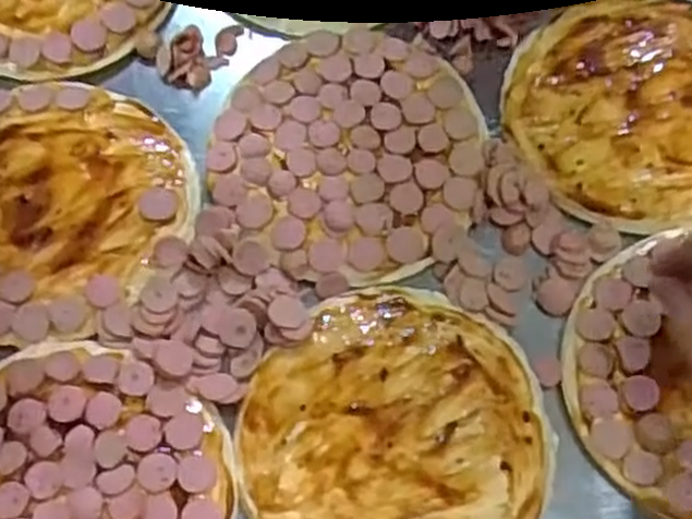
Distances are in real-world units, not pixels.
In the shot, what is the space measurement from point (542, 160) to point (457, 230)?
0.295 feet

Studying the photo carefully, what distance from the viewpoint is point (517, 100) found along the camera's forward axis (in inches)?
25.99

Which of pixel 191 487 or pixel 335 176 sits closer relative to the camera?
pixel 191 487

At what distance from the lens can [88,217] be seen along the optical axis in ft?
2.032

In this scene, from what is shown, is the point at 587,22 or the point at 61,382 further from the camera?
the point at 587,22

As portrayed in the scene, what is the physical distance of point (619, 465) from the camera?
546 millimetres

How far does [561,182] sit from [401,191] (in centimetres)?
11.9

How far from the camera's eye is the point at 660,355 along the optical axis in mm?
564

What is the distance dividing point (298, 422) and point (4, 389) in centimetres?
19.3

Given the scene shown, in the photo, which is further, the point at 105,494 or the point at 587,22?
the point at 587,22

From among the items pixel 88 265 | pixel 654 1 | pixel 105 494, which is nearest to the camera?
pixel 105 494

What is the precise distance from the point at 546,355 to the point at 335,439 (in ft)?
0.518

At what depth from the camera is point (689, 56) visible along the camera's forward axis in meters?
0.652

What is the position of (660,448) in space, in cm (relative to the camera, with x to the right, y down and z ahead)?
(19.6, 11.7, 53.6)

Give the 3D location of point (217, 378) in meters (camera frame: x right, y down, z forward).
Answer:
(-0.085, 0.079, 0.575)

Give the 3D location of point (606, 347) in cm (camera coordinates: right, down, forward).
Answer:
(17.3, 5.8, 57.4)

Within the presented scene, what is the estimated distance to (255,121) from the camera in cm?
64.6

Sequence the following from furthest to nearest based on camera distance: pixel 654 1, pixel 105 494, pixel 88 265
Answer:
pixel 654 1 > pixel 88 265 > pixel 105 494

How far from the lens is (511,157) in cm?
63.5

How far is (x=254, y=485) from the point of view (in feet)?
1.793

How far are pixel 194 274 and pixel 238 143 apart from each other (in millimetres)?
106

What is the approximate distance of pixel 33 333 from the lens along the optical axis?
0.584 metres

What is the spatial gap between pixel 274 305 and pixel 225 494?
0.125 m
